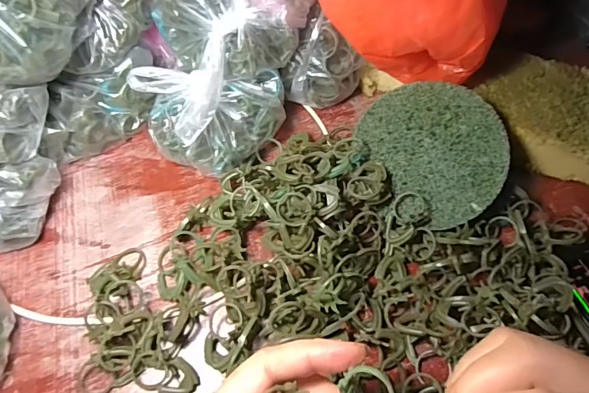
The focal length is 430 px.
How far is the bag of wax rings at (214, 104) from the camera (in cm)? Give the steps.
Edge pixels: (149, 133), (280, 78)
Real span: about 10.9 cm
Span in the image = sqrt((280 - 149)^2 + (133 - 78)^2) = 142 px
Depth = focal length * real span / span in the image = 430 * 10.9 / 142 = 33.0 cm
